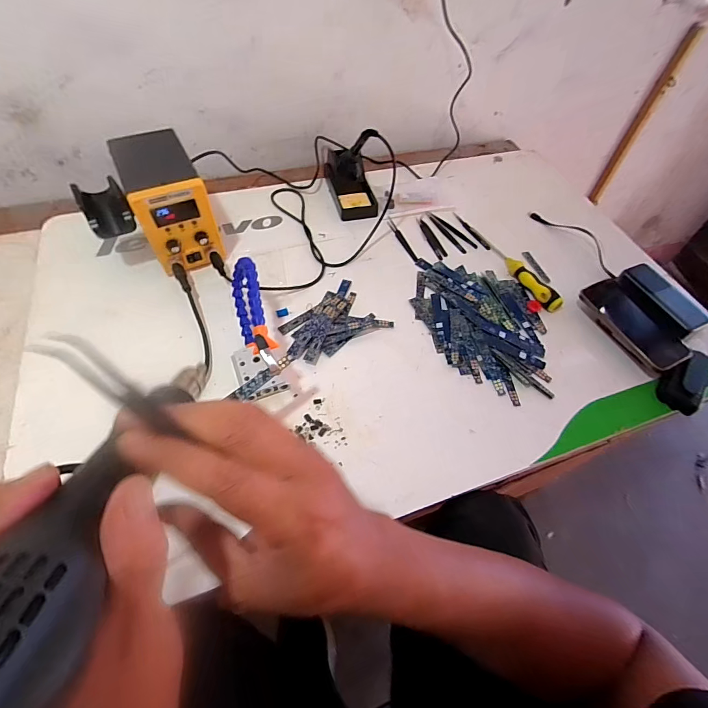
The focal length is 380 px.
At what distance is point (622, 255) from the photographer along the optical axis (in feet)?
2.276

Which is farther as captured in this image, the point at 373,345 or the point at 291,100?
the point at 291,100

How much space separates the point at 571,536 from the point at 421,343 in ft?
2.718

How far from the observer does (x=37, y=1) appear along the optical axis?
0.516 m

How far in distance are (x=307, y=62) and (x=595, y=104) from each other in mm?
748

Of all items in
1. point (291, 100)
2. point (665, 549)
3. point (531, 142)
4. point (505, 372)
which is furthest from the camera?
point (665, 549)

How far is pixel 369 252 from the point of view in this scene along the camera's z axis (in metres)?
0.633

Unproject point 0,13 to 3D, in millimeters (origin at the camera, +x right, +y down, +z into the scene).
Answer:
(-469, -453, 516)

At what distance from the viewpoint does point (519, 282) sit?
60.2 centimetres

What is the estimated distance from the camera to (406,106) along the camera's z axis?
0.763m

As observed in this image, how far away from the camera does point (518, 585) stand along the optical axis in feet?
0.984

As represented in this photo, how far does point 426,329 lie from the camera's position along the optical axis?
1.808 feet

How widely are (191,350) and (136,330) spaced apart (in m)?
0.087

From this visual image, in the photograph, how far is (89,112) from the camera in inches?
24.66

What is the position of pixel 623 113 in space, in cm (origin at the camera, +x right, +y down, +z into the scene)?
(68.7, -61.2, 93.1)

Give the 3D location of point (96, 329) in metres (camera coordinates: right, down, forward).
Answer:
(-0.347, -0.033, 0.528)

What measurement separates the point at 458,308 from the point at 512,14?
609 millimetres

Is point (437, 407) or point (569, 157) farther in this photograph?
point (569, 157)

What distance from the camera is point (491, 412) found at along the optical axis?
48.9 cm

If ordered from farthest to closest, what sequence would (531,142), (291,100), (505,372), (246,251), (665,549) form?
1. (665,549)
2. (531,142)
3. (291,100)
4. (246,251)
5. (505,372)

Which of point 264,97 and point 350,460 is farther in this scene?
point 264,97

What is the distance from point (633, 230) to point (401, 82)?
1.148 metres

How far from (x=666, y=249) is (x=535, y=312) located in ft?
4.354
